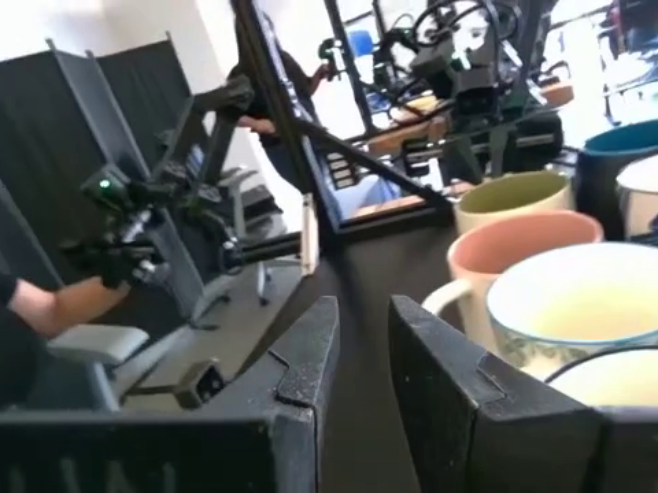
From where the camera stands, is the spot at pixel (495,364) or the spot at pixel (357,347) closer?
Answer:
the spot at pixel (495,364)
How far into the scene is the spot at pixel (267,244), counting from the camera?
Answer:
~27.7 inches
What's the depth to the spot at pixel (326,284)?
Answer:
~22.5 inches
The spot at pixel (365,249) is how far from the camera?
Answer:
~24.7 inches
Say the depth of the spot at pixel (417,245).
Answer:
~23.0 inches
